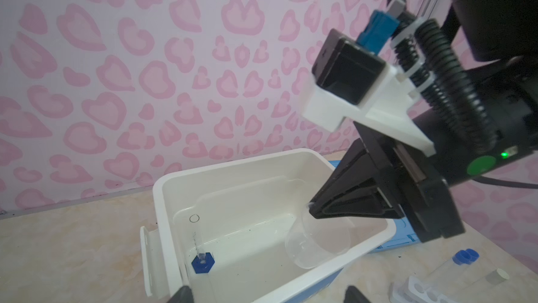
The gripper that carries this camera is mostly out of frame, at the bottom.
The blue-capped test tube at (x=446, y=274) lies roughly 39.0 cm from the fingertips.
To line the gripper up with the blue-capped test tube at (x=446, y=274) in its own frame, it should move 29.9 cm to the right and 18.8 cm down.
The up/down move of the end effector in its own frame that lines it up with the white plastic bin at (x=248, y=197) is 13.4 cm down.
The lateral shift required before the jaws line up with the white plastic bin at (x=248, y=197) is 3.3 cm to the left.
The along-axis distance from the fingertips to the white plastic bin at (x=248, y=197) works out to 31.0 cm.
